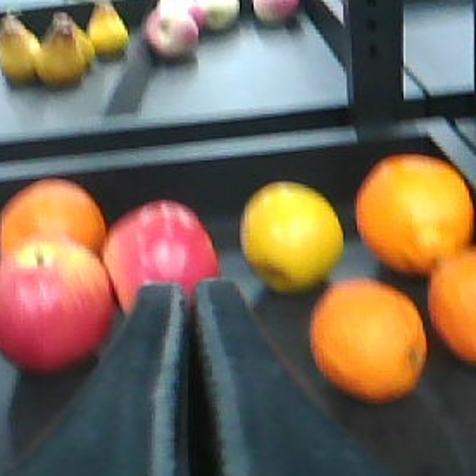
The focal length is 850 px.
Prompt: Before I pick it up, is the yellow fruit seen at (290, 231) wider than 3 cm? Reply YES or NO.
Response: YES

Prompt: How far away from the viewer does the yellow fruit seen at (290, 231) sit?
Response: 68 cm

